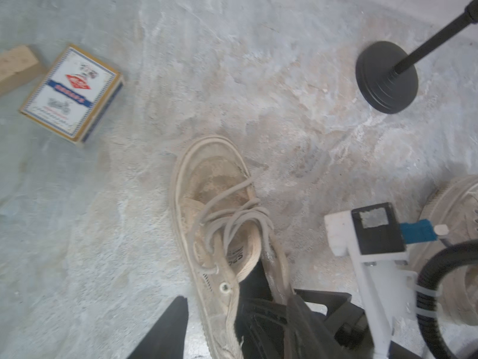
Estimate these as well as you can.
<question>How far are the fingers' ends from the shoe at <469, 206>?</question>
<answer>364 millimeters</answer>
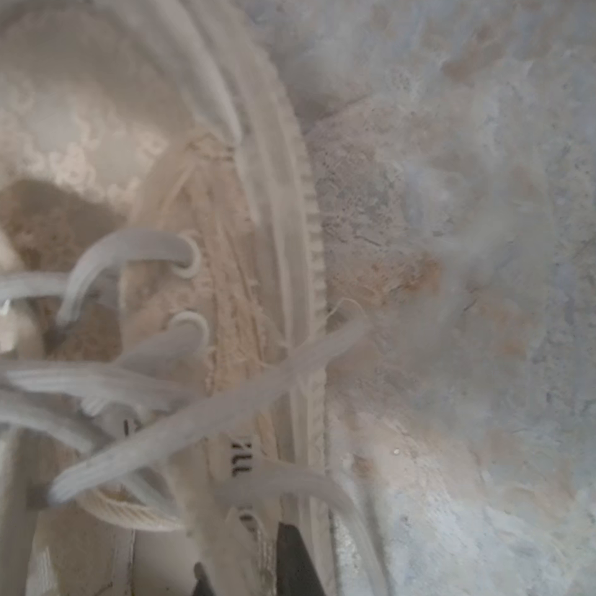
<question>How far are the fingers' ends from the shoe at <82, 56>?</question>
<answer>122 millimeters</answer>
